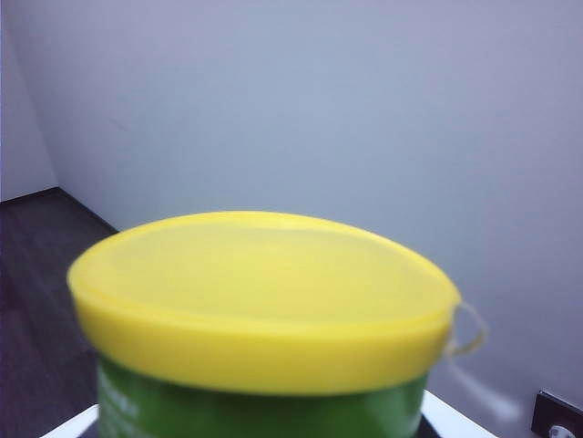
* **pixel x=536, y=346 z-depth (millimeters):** 599
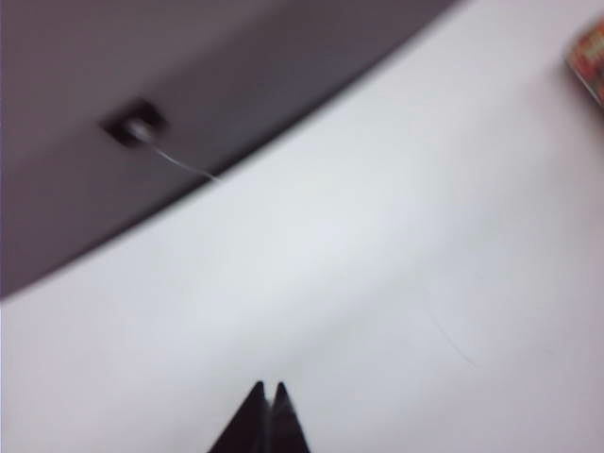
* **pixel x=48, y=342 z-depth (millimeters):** 338
